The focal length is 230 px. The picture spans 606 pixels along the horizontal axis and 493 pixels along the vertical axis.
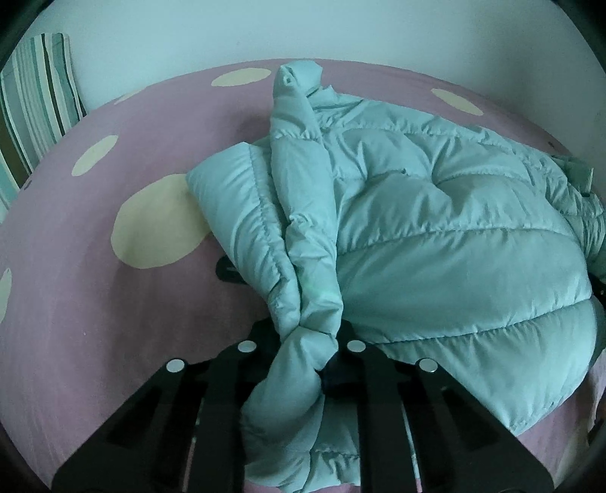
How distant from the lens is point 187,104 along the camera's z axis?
268mm

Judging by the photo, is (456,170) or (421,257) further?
(456,170)

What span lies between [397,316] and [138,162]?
0.896 feet

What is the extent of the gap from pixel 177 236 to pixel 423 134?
20.1cm

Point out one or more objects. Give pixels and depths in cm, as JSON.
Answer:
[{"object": "puffer jacket", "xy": [436, 212], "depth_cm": 11.5}]

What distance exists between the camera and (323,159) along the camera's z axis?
0.414 ft

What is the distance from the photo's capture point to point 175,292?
12.1 centimetres

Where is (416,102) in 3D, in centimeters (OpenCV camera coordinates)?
(16.4, -20.9, 26.2)

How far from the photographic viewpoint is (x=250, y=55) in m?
0.403

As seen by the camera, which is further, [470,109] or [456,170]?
[470,109]

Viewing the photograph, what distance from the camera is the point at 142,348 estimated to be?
0.101 meters

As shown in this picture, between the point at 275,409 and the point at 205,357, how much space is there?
5.9cm

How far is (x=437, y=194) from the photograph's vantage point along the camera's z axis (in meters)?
0.121

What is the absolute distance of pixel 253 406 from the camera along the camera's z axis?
6.0 centimetres

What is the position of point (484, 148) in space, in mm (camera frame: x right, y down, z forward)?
(154, -83, 141)

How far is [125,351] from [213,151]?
7.00 inches

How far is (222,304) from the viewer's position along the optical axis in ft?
0.389

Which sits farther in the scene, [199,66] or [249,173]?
[199,66]
